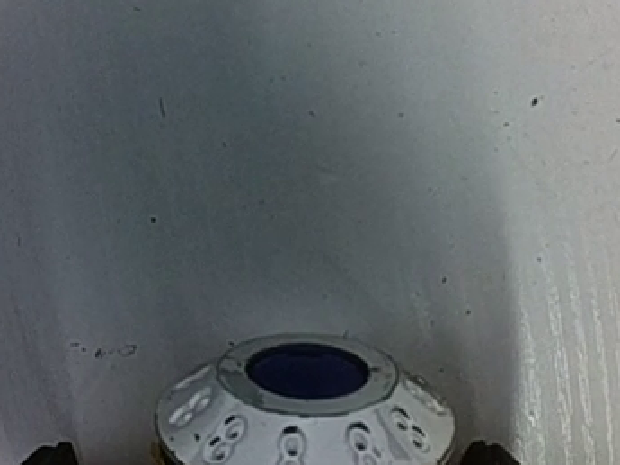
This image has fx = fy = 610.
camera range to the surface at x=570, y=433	4.0 inches
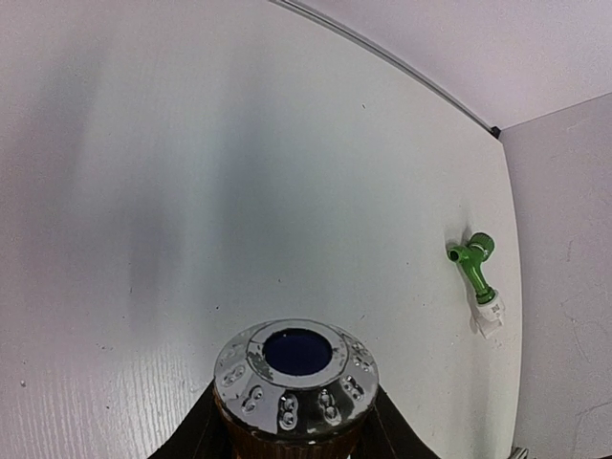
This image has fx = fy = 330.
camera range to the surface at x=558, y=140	20.9 inches
